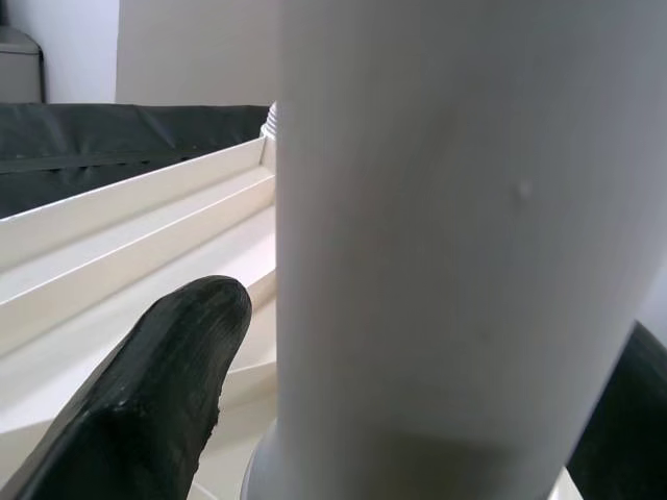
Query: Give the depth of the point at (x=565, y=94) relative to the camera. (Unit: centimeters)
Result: 4.7 centimeters or so.
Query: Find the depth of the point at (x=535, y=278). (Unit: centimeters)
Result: The point at (x=535, y=278) sits about 5.2 centimeters away.
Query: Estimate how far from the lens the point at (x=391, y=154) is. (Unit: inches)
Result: 2.0 inches, roughly.
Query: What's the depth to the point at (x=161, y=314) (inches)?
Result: 2.9 inches.
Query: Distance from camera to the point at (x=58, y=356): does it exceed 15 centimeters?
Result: yes
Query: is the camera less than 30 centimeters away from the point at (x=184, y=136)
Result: no
